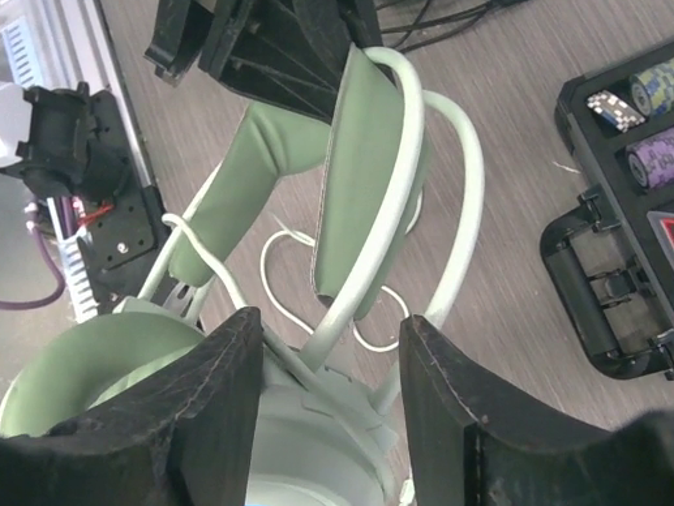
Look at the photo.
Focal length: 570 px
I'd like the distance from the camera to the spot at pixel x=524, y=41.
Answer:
Approximately 20.7 in.
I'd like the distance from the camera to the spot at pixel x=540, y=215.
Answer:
Approximately 19.5 in.
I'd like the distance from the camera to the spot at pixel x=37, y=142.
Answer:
Approximately 19.1 in.
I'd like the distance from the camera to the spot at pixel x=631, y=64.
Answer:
Approximately 17.6 in.
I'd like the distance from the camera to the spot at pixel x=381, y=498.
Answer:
Approximately 6.4 in.
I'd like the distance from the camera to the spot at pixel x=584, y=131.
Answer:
Approximately 17.5 in.
